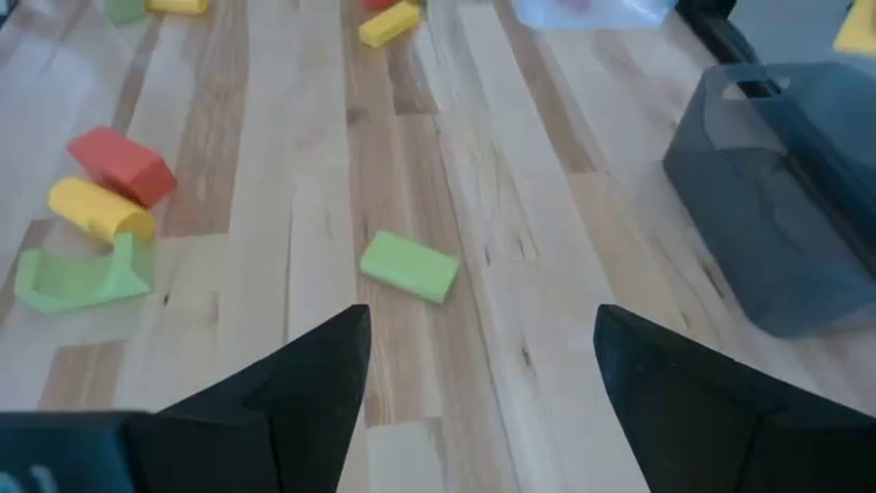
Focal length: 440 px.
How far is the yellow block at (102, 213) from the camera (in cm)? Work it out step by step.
Physical size: about 7.0 cm
Edges: (52, 188), (151, 237)
Size in the image = sqrt((151 - 52)^2 + (237 - 188)^2) = 110 px
Distance = focal length * physical size / size in the image = 440 * 7.0 / 110 = 28.0 cm
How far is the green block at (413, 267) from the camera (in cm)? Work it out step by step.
Physical size: about 6.1 cm
Edges: (367, 248), (450, 283)
Size in the image = sqrt((450 - 367)^2 + (283 - 248)^2) = 90 px
Distance = focal length * physical size / size in the image = 440 * 6.1 / 90 = 29.8 cm
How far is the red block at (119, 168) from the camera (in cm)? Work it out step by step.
Physical size: about 3.6 cm
Edges: (110, 187), (134, 142)
Size in the image = sqrt((134 - 110)^2 + (187 - 142)^2) = 51 px
Distance = focal length * physical size / size in the image = 440 * 3.6 / 51 = 31.1 cm
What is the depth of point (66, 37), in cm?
42.6
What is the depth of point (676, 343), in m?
0.082
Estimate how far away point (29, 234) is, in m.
0.302
